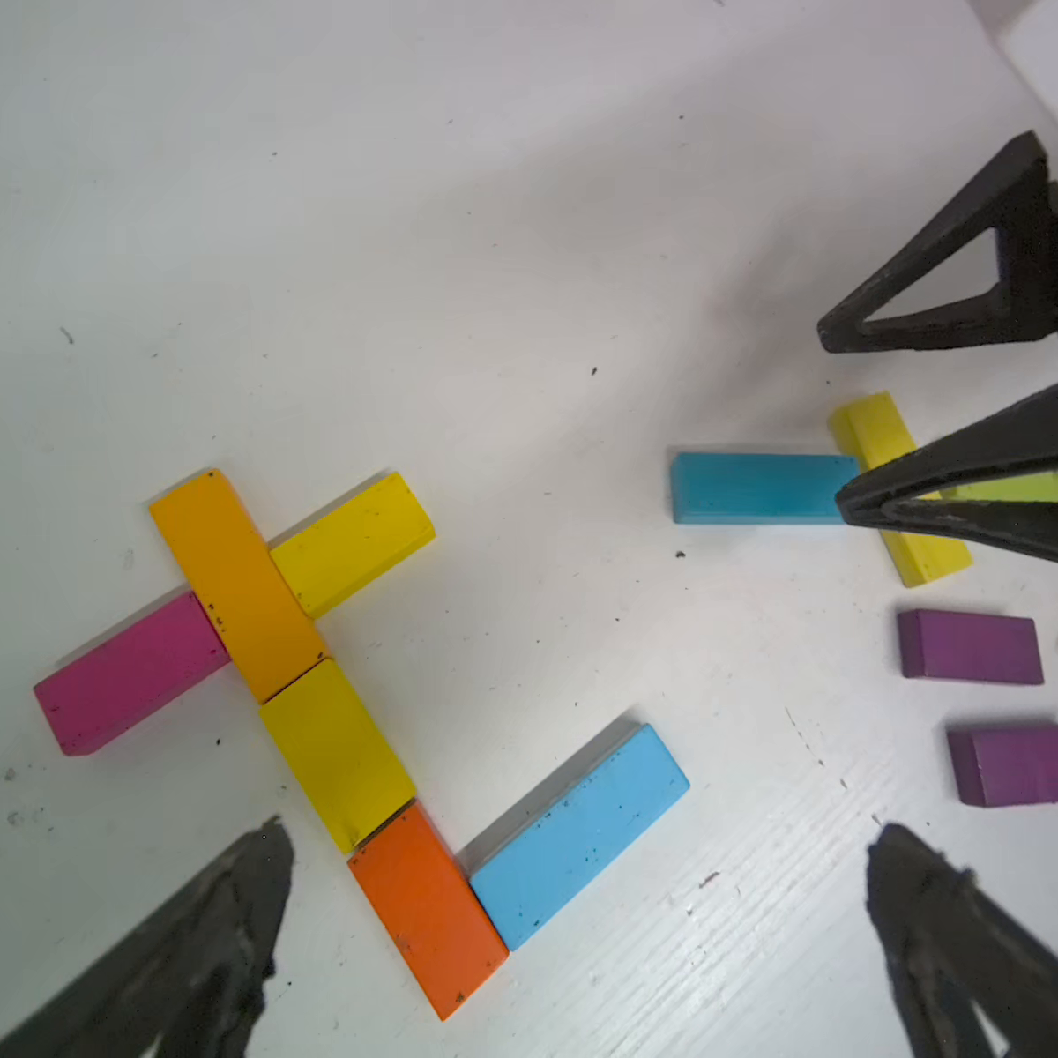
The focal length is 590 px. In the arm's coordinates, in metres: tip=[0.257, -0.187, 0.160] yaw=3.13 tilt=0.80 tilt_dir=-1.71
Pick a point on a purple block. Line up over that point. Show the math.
Purple block: at (1018, 765)
Going straight down, the gripper lands at: (530, 783)
Gap right in the image ≈ 0.209 m
Gap up in the image ≈ 0.004 m
Image right, in the arm's axes = (cos(yaw), sin(yaw)) = (cos(3.13), sin(3.13)) = (-1.000, 0.012)
Image up, in the arm's axes = (-sin(yaw), cos(yaw)) = (-0.012, -1.000)
Move = gap right × image right + gap up × image up = 0.209 × (-1.000, 0.012) + 0.004 × (-0.012, -1.000) = (-0.209, -0.001) m
New position = tip + move = (0.257, -0.187) + (-0.209, -0.001) = (0.048, -0.188) m
Length of the move = √((-0.209)² + (-0.001)²) = 0.209 m
Already lined up (within 0.02 m)? 0.209 ≥ 0.02, so no
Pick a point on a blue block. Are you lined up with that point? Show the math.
Blue block: at (554, 857)
Going straight down, the gripper lands at: (530, 783)
Gap right in the image ≈ 0.009 m
Gap up in the image ≈ -0.024 m
Image right, in the arm's axes = (cos(yaw), sin(yaw)) = (cos(3.13), sin(3.13)) = (-1.000, 0.012)
Image up, in the arm's axes = (-sin(yaw), cos(yaw)) = (-0.012, -1.000)
Move = gap right × image right + gap up × image up = 0.009 × (-1.000, 0.012) + (-0.024) × (-0.012, -1.000) = (-0.009, 0.024) m
New position = tip + move = (0.257, -0.187) + (-0.009, 0.024) = (0.248, -0.163) m
Length of the move = √((-0.009)² + 0.024²) = 0.026 m
Lined up (within 0.02 m)? 0.026 ≥ 0.02, so no
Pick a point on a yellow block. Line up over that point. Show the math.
Yellow block: at (348, 769)
Going straight down, the gripper lands at: (530, 783)
Gap right in the image ≈ -0.069 m
Gap up in the image ≈ 0.006 m
Image right, in the arm's axes = (cos(yaw), sin(yaw)) = (cos(3.13), sin(3.13)) = (-1.000, 0.012)
Image up, in the arm's axes = (-sin(yaw), cos(yaw)) = (-0.012, -1.000)
Move = gap right × image right + gap up × image up = -0.069 × (-1.000, 0.012) + 0.006 × (-0.012, -1.000) = (0.069, -0.007) m
New position = tip + move = (0.257, -0.187) + (0.069, -0.007) = (0.326, -0.194) m
Length of the move = √(0.069² + (-0.007)²) = 0.069 m
Already lined up (within 0.02 m)? 0.069 ≥ 0.02, so no
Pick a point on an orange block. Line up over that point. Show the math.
Orange block: at (406, 872)
Going straight down, the gripper lands at: (530, 783)
Gap right in the image ≈ -0.045 m
Gap up in the image ≈ -0.027 m
Image right, in the arm's axes = (cos(yaw), sin(yaw)) = (cos(3.13), sin(3.13)) = (-1.000, 0.012)
Image up, in the arm's axes = (-sin(yaw), cos(yaw)) = (-0.012, -1.000)
Move = gap right × image right + gap up × image up = -0.045 × (-1.000, 0.012) + (-0.027) × (-0.012, -1.000) = (0.045, 0.026) m
New position = tip + move = (0.257, -0.187) + (0.045, 0.026) = (0.302, -0.161) m
Length of the move = √(0.045² + 0.026²) = 0.052 m
Already lined up (within 0.02 m)? 0.052 ≥ 0.02, so no
